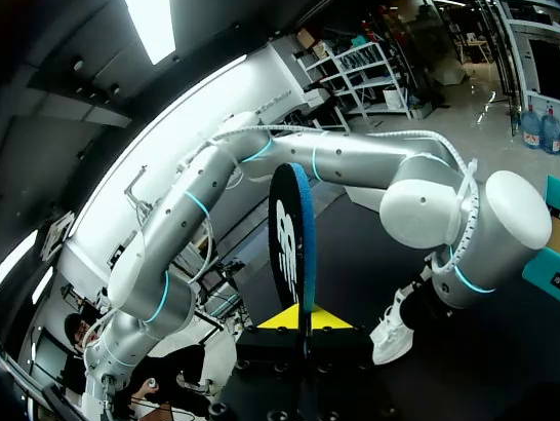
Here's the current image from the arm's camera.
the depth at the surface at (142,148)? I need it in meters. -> 3.920
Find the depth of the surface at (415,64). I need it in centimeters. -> 265.9
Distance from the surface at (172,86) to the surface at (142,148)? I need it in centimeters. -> 146.5
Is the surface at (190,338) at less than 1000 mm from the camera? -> Nope.
